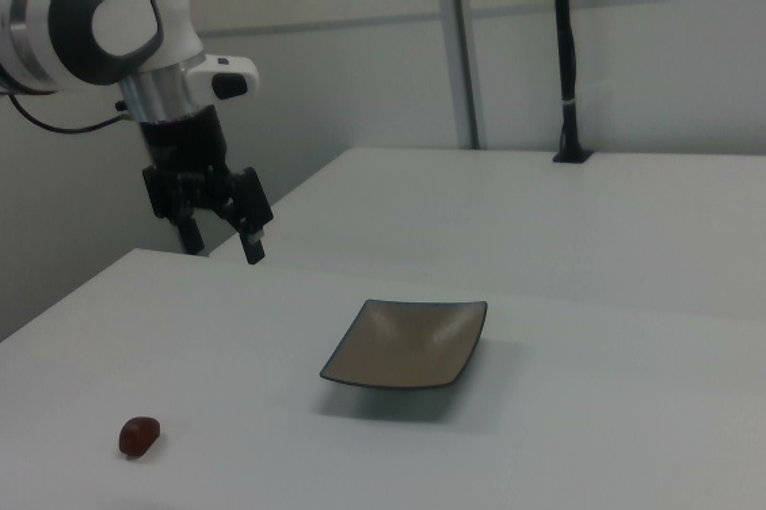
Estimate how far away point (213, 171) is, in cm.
82.8
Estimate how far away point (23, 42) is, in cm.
66.6
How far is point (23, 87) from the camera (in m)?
0.72
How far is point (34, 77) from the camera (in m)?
0.69
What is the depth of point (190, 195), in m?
0.86
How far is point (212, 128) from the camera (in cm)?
81.6
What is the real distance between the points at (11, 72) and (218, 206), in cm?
22.4
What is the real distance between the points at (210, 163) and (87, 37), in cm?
18.6
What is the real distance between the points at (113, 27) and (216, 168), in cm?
18.2
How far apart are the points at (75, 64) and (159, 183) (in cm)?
22.5
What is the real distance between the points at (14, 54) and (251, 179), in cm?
23.7
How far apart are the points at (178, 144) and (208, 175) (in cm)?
4.6
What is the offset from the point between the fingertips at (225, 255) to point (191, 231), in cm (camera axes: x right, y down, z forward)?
-4.0, -2.8, 1.0
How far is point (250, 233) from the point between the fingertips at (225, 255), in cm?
6.7
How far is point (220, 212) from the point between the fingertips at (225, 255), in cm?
7.5
